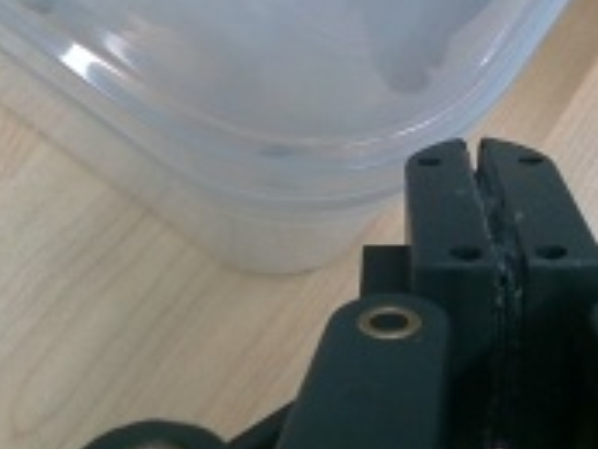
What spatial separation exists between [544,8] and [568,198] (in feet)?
0.52

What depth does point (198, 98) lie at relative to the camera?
0.742ft

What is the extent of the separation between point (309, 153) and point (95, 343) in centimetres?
7.8

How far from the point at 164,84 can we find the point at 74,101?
25 mm

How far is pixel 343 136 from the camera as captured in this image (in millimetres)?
224

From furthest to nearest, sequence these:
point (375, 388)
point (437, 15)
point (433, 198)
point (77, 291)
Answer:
1. point (437, 15)
2. point (77, 291)
3. point (433, 198)
4. point (375, 388)

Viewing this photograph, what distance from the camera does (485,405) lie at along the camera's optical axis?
8.6 cm

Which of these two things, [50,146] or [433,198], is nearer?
[433,198]

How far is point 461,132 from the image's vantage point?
8.87 inches

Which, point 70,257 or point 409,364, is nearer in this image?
point 409,364

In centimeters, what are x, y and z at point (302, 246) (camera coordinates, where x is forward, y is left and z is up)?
(21.6, -0.2, -0.6)

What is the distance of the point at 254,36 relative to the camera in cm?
22.8

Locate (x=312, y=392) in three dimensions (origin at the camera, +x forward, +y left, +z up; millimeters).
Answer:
(69, -1, -15)

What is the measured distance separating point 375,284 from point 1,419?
0.14m

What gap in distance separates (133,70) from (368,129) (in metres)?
0.07

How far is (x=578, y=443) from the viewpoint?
0.08m

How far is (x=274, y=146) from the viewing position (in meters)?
0.22

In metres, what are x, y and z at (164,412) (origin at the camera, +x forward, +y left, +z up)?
(0.204, 0.034, -0.049)

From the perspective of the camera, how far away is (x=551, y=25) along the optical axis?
236mm

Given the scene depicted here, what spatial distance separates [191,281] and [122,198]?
30 millimetres

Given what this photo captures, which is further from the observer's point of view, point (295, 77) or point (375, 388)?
point (295, 77)

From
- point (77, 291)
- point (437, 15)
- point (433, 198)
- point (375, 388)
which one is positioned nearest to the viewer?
point (375, 388)

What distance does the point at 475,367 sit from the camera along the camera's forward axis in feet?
0.28
